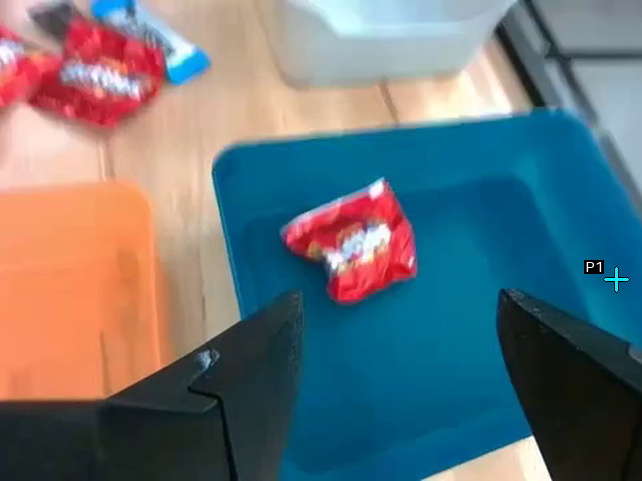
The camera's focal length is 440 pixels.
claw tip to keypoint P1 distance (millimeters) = 249
